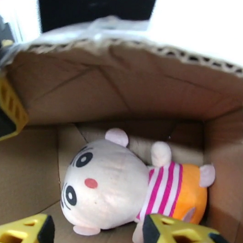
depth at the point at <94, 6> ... 5.3 cm.
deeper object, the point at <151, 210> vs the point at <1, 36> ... The point at <151, 210>.
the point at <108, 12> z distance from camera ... 5.6 cm.
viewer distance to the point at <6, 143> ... 17.1 cm.
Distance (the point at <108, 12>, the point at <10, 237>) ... 9.7 cm.
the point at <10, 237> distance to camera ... 6.0 cm.
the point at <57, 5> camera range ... 5.0 cm.
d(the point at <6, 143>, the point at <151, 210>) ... 16.0 cm.
